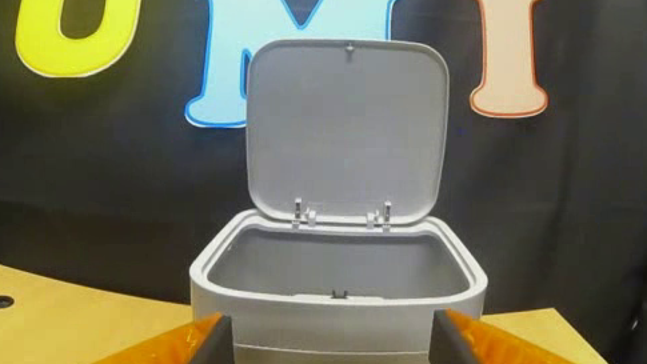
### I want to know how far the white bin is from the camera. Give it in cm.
44.3 centimetres

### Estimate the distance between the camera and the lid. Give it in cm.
42.5 centimetres

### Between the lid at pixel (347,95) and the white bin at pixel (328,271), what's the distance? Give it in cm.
21.5 centimetres

